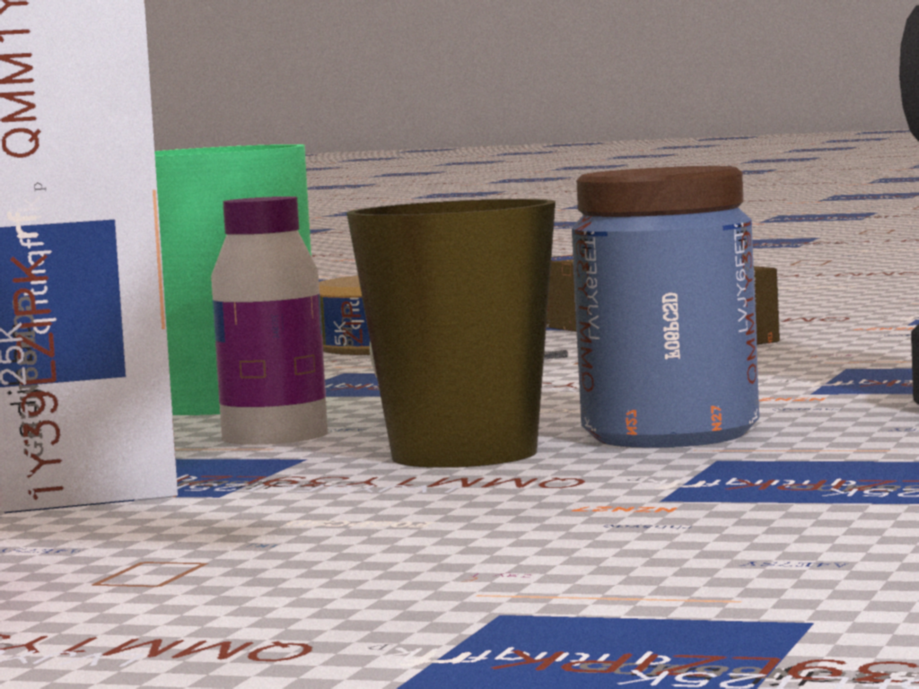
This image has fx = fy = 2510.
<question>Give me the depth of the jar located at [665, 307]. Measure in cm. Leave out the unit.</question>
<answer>92.5</answer>
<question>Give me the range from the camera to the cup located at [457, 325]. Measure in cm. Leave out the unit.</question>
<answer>90.5</answer>
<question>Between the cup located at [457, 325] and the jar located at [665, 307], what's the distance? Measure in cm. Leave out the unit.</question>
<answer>7.9</answer>
